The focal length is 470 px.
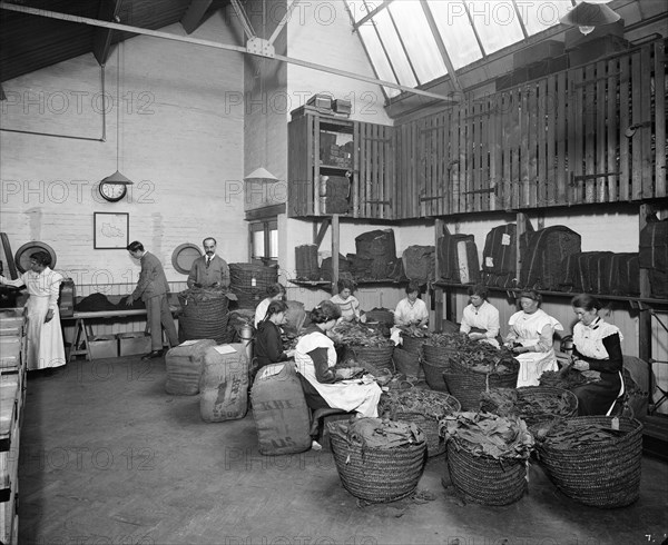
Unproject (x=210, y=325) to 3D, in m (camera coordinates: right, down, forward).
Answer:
(-2.04, 0.88, 7.82)

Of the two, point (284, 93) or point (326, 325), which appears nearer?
point (326, 325)

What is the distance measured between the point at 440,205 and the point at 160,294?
17.2ft

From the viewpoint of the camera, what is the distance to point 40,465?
4.35 m

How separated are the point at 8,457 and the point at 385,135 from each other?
8.33 m

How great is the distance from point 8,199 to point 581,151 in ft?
31.5

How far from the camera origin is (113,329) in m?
9.48

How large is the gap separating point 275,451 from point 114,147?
25.5 feet

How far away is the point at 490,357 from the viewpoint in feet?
17.3

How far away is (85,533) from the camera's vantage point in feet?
10.8

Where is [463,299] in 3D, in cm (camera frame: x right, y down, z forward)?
(240, 51, 873)

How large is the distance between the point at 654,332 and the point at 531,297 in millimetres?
1696

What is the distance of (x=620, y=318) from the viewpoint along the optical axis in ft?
20.3

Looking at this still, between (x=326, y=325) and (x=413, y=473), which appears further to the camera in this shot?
(x=326, y=325)

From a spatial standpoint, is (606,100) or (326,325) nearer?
(326,325)

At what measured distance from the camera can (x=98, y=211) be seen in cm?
952

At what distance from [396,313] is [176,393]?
363cm

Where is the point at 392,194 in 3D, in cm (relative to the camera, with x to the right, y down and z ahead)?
(116, -155, 932)

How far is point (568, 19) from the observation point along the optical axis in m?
4.58

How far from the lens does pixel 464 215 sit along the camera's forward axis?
855 cm

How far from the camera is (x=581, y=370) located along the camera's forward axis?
4.93 m

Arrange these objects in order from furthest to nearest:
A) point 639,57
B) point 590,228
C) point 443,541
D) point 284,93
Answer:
point 284,93 > point 590,228 > point 639,57 > point 443,541

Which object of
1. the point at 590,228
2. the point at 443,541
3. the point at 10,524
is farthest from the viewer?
the point at 590,228
